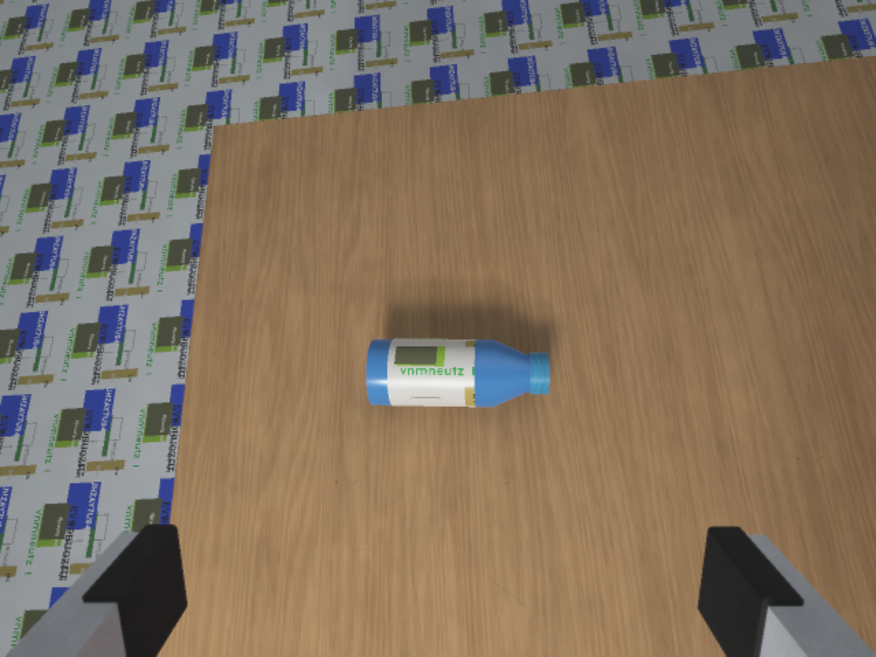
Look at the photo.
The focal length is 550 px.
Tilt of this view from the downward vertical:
20°
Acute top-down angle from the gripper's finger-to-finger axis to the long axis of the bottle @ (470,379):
2°
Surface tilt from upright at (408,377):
68°
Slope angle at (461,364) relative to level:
1°
